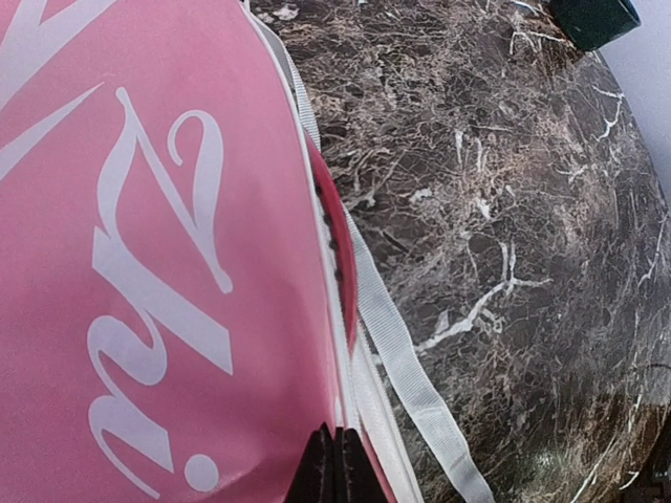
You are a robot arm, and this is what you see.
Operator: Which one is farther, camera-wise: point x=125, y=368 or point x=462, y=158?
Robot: point x=462, y=158
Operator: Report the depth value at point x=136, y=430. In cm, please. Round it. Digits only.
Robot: 13
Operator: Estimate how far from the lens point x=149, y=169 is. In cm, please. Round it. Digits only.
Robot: 14
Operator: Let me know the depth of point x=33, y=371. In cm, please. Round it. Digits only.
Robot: 12
